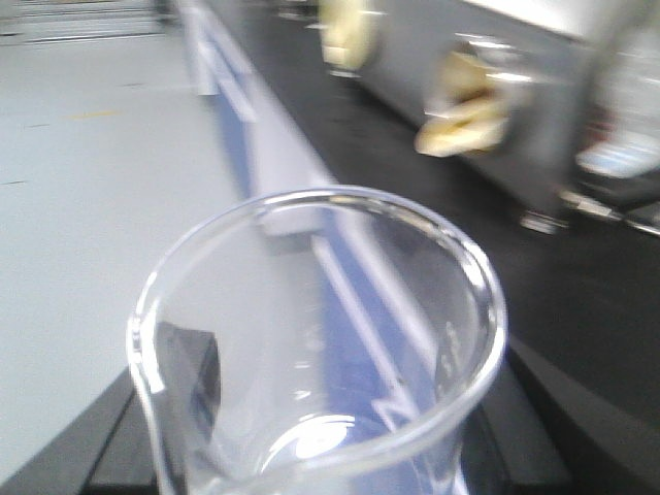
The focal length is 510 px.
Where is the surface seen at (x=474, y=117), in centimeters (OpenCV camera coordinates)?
(18.7, -14.6, 65.5)

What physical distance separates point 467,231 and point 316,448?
56.0 cm

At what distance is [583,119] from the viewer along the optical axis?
0.55 m

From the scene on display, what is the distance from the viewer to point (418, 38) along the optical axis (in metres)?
0.78

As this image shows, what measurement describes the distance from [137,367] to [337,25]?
0.99 meters

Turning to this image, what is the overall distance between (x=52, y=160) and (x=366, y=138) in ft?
6.56

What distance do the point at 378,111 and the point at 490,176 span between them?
1.109ft

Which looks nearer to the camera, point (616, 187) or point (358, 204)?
point (358, 204)

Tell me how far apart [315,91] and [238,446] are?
1002 millimetres

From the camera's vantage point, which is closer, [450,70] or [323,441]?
[323,441]

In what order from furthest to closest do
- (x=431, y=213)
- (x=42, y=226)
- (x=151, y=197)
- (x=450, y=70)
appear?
(x=151, y=197) → (x=42, y=226) → (x=450, y=70) → (x=431, y=213)

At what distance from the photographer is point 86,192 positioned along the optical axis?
214.0cm

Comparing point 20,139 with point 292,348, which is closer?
point 292,348

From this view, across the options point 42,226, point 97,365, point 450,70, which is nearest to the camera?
point 450,70

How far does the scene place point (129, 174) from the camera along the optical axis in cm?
226.7

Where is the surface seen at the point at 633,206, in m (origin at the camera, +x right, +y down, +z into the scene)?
(0.404, -0.032, 0.682)

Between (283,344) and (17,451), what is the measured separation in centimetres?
138.7

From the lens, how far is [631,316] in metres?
0.53

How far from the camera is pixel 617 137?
0.60 metres

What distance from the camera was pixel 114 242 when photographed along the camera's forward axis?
1.86 metres

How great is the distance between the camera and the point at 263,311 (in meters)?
0.13

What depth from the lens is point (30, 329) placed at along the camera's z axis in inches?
59.87

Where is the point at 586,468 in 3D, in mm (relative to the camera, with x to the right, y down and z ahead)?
(37, 35, 75)
